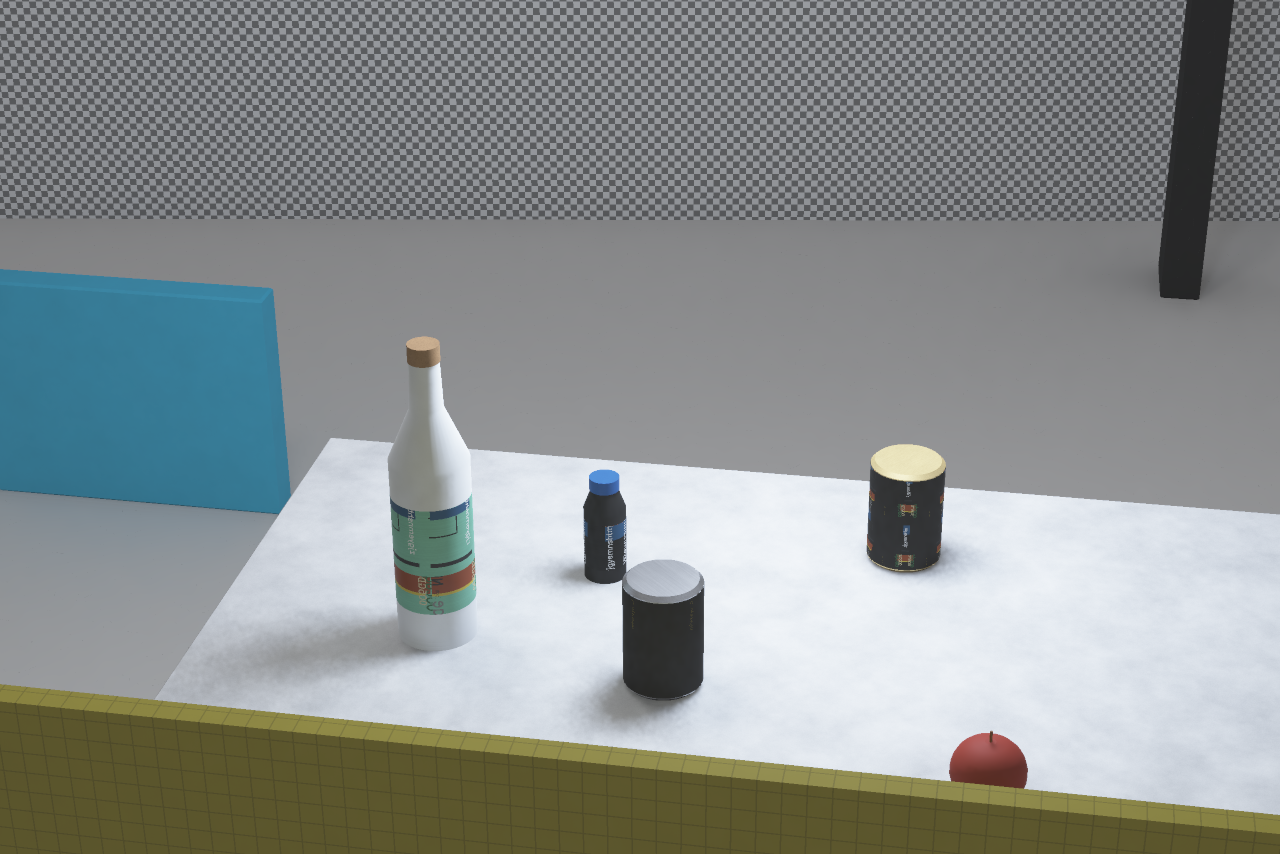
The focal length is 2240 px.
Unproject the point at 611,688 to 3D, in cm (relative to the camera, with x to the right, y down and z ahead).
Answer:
(-2.6, 23.9, 204.6)

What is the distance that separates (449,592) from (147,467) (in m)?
1.75

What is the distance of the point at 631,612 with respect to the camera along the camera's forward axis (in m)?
2.00

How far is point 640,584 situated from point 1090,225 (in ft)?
10.03

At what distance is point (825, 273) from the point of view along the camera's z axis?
4608 mm

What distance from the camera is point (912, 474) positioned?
7.156ft

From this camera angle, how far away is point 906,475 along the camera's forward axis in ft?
7.15

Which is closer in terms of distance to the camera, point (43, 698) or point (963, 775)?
point (43, 698)

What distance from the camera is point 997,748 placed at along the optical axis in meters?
1.86

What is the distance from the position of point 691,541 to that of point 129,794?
0.87m

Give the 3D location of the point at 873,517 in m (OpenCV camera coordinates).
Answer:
(0.232, 0.090, 2.221)

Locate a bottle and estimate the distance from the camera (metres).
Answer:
(432,514), 2.039 metres

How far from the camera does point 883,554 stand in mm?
2225

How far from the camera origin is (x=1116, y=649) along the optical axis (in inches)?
82.71

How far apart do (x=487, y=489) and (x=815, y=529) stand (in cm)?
35.6

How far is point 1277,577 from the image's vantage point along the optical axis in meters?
2.22

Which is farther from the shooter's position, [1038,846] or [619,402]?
[619,402]

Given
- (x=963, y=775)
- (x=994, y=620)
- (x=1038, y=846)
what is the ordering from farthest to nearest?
(x=994, y=620), (x=963, y=775), (x=1038, y=846)
